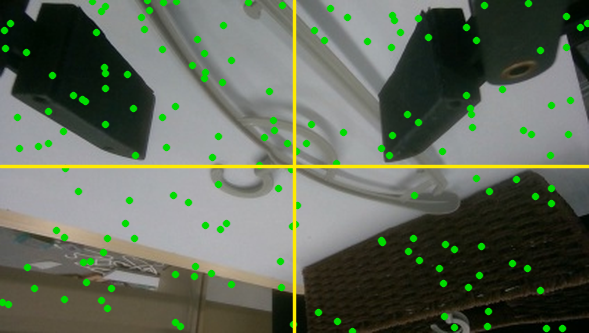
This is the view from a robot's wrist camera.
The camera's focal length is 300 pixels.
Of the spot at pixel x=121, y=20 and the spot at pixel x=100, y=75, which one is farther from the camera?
The spot at pixel x=121, y=20
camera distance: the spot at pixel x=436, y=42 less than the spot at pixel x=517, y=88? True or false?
True
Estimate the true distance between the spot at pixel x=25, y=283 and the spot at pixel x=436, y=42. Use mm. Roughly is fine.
1704 millimetres
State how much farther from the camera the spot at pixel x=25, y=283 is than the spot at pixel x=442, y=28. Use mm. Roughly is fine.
1160 millimetres
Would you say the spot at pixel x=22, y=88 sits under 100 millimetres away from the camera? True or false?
True
